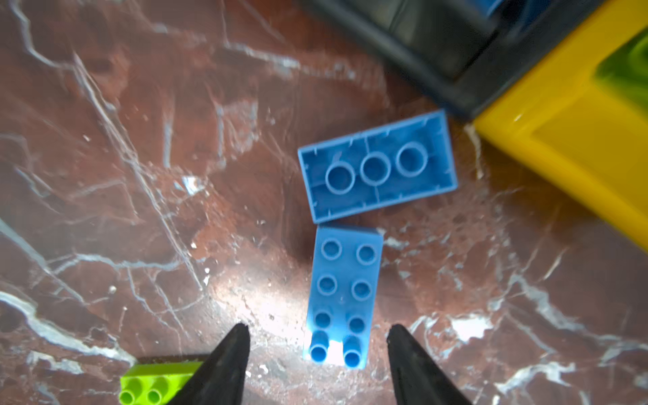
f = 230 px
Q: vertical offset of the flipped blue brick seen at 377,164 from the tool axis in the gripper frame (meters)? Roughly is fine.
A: Move the gripper 0.06 m up.
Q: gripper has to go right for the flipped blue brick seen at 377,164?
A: yep
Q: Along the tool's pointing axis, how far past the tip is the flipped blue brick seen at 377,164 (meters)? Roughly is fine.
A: 0.04 m along the approach axis.
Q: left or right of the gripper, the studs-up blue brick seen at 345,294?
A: That's right.
